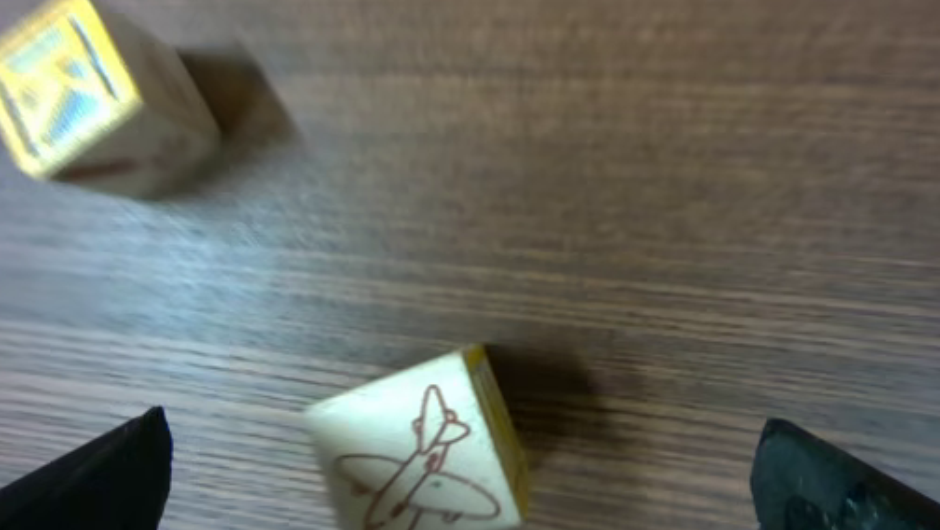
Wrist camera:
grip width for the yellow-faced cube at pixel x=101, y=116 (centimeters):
4.1
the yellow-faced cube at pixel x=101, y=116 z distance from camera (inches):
4.7
